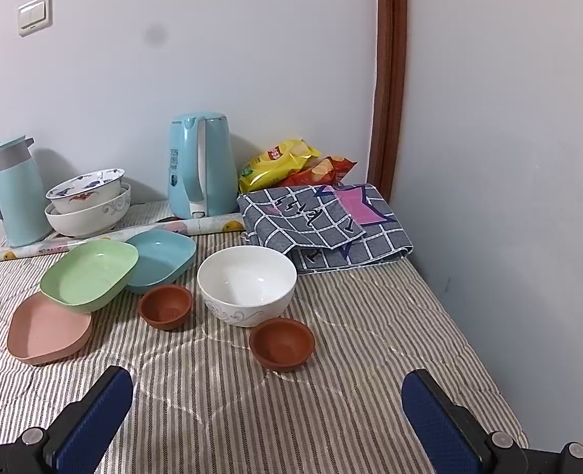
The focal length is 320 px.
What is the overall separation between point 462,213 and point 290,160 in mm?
357

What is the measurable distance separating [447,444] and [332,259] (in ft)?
1.455

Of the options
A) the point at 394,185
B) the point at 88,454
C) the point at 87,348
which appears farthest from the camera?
the point at 394,185

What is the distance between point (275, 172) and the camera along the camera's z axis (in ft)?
2.105

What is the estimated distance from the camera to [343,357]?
0.351 meters

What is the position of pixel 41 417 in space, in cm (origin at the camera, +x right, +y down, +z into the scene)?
(-28.2, 19.4, 22.7)

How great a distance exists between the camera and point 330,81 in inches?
26.99

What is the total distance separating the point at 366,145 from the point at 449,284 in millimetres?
405

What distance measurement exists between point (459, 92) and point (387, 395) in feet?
1.713

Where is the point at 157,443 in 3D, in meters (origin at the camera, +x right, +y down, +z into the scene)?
(-0.128, 0.196, 0.236)

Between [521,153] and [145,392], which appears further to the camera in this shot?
[521,153]

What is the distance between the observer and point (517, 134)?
37.3 centimetres

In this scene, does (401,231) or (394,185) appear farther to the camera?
(394,185)

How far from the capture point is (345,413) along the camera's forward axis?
0.939ft

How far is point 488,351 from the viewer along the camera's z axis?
0.462 meters

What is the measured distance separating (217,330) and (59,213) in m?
0.450

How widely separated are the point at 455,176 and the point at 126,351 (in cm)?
61.7

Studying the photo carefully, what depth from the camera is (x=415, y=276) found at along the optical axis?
1.639 ft

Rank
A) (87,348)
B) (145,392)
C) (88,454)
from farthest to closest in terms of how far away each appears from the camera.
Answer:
(87,348) → (145,392) → (88,454)

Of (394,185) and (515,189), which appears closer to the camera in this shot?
(515,189)

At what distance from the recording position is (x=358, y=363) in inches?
13.41

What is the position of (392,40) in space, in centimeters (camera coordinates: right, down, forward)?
(24.1, -47.1, 61.6)

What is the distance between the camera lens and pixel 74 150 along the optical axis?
595 millimetres
